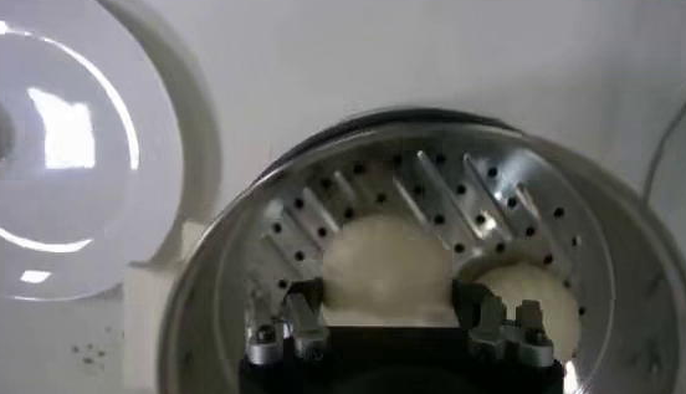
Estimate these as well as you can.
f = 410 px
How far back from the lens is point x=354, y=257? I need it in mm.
218 mm
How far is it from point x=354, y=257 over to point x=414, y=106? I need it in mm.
222 mm
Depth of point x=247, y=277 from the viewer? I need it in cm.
29.3 cm
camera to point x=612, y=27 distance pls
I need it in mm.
370 mm
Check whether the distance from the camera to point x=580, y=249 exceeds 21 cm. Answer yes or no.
Yes
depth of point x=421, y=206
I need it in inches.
10.6 in
